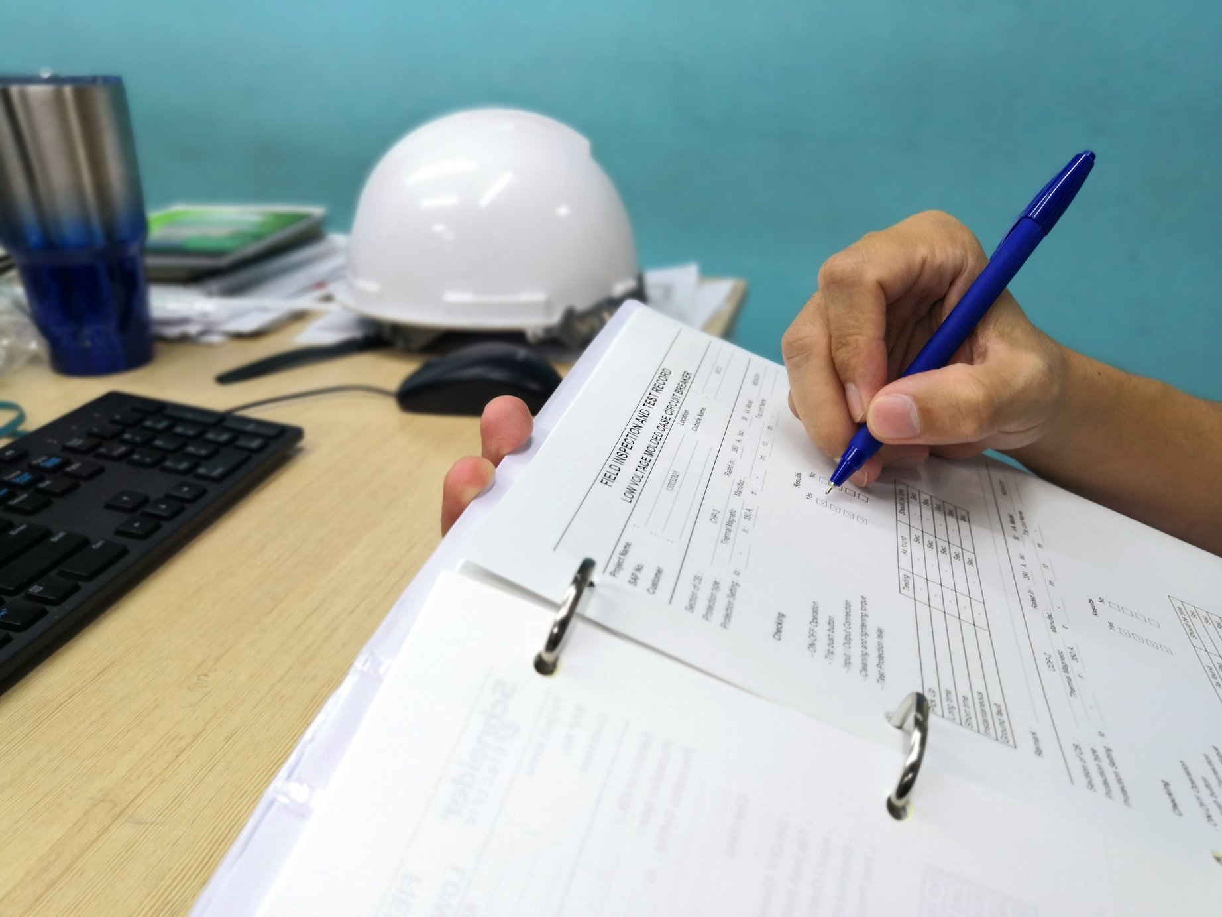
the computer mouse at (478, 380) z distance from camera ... 59.8 cm
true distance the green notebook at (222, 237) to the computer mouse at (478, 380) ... 35.3 cm
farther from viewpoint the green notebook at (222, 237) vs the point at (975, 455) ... the green notebook at (222, 237)
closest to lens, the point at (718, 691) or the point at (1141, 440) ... the point at (718, 691)
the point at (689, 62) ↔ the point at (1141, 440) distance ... 62.1 cm
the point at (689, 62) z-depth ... 96.8 cm
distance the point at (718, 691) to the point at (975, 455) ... 22.7 cm
